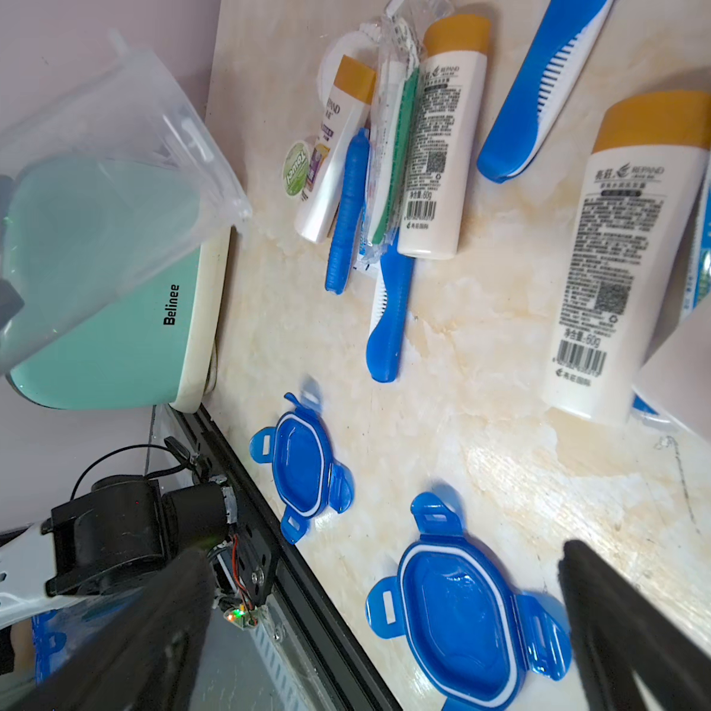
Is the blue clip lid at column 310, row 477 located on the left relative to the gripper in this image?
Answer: Yep.
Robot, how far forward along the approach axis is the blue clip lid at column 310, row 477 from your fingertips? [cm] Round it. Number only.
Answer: 20
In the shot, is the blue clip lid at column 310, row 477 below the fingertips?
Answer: Nope.
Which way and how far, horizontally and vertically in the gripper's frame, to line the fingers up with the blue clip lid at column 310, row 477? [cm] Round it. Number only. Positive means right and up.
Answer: -7, -16
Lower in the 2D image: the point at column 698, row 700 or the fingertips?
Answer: The point at column 698, row 700.
